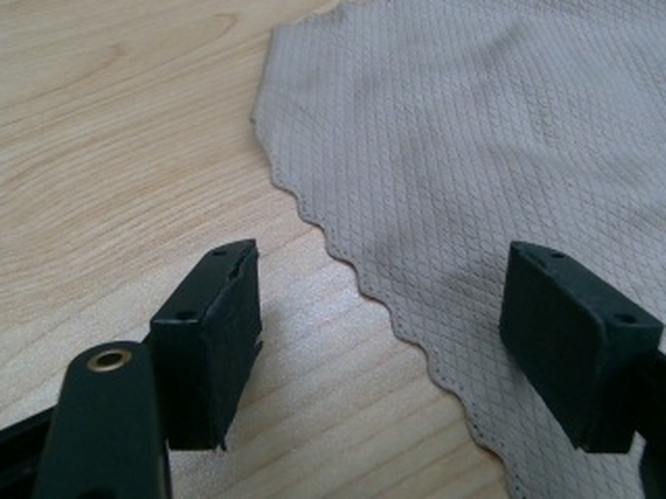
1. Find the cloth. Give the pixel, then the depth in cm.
542,136, 13.8 centimeters
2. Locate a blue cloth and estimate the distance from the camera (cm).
not visible
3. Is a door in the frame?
no
